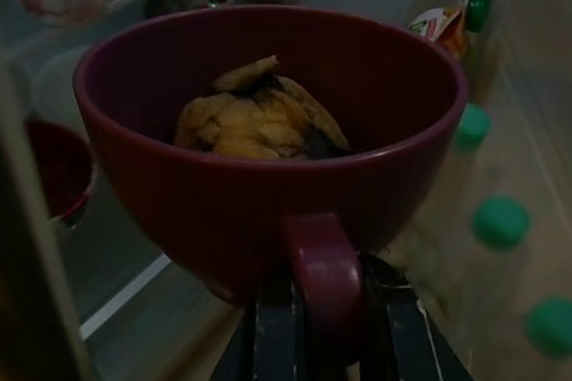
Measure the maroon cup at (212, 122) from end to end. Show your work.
True size: about 8.2 cm
Endpoints: (77, 68), (417, 206)
Apparent size = sqrt((417 - 77)^2 + (206 - 68)^2) = 367 px
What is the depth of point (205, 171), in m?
0.100
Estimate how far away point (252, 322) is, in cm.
8.7
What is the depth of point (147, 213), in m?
0.118
